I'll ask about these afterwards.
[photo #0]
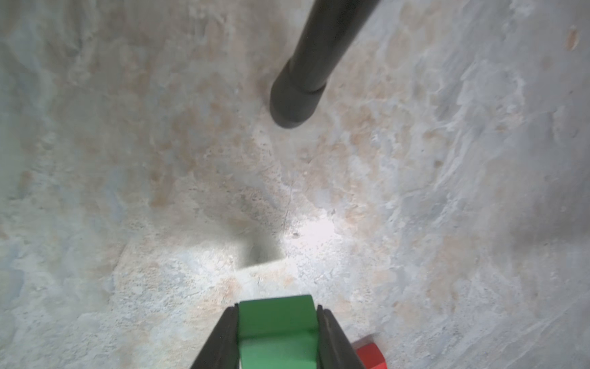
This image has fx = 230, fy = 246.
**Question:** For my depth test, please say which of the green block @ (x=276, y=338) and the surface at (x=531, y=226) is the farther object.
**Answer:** the surface at (x=531, y=226)

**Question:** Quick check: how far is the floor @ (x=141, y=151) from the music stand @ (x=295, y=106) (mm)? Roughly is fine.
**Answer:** approximately 62 mm

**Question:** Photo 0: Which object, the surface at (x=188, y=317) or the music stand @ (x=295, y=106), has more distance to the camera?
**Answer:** the surface at (x=188, y=317)

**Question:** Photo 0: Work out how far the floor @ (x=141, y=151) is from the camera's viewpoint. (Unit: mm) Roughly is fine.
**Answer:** approximately 86 mm

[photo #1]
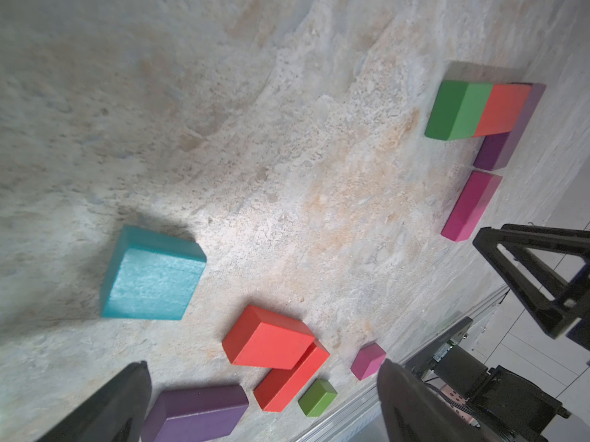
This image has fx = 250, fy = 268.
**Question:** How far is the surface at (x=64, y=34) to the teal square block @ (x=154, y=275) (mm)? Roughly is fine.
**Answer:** approximately 68 mm

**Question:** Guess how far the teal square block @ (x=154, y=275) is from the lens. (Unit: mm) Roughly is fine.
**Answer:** approximately 82 mm

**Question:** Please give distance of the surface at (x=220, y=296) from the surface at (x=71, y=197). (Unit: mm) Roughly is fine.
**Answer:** approximately 77 mm

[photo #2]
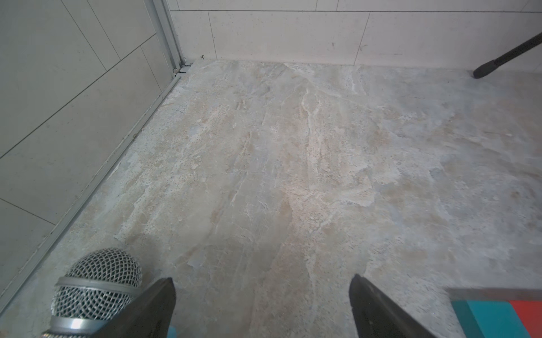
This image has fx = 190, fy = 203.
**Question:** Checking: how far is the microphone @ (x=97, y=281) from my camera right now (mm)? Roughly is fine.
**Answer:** approximately 119 mm

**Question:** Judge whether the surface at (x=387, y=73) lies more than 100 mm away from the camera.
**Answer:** yes

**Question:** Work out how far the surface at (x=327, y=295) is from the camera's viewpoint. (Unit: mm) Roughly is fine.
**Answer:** approximately 148 mm

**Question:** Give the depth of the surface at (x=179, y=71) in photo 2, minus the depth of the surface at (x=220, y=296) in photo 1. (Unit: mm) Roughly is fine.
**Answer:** 281 mm

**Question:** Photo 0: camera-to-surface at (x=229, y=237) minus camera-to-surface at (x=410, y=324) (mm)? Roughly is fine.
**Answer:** approximately -59 mm

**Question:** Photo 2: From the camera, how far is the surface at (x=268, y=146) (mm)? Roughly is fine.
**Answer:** approximately 239 mm

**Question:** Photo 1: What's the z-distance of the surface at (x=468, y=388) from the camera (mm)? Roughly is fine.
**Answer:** approximately 427 mm

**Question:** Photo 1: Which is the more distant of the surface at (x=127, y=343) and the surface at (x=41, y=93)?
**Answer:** the surface at (x=127, y=343)

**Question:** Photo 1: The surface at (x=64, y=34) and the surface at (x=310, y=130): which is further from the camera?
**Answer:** the surface at (x=310, y=130)

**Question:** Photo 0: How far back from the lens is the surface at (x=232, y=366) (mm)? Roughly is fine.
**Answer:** approximately 75 mm

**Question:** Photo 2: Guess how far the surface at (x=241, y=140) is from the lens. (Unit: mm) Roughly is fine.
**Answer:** approximately 247 mm

